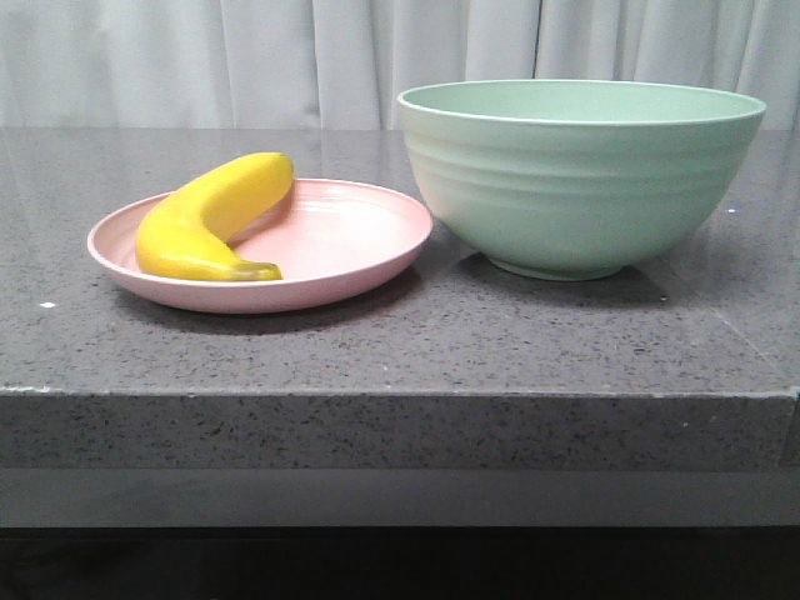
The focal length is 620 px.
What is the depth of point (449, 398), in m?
0.25
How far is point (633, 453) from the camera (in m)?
0.26
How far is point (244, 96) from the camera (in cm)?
81.8
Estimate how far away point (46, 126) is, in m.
0.84
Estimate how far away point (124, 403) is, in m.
0.25
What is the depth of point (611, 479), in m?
0.29
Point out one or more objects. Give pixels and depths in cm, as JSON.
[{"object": "white curtain", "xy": [64, 63], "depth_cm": 80.5}]
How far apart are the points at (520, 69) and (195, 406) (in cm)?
69.1
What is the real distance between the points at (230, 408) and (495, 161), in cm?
16.2
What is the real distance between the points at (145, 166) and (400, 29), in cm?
40.2
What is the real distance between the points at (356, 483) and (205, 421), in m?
0.08
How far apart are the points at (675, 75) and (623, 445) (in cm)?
69.7
